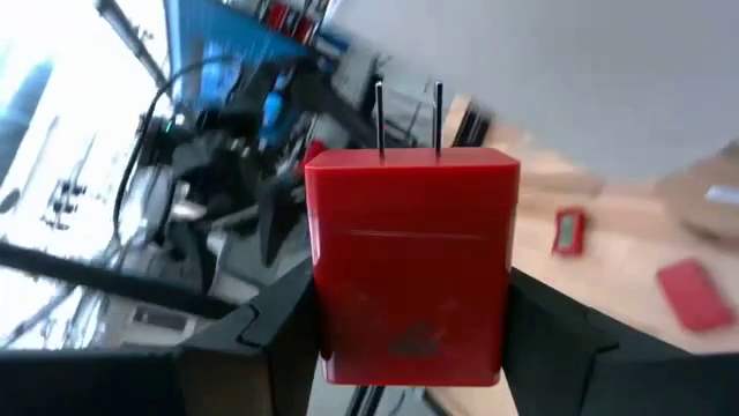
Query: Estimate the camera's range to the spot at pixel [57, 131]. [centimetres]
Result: 313.3
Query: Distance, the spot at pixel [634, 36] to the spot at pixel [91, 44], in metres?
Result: 4.102
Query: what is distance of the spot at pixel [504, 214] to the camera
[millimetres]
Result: 78
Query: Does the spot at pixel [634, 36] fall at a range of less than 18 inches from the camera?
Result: yes
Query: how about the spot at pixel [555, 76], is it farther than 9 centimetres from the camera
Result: yes
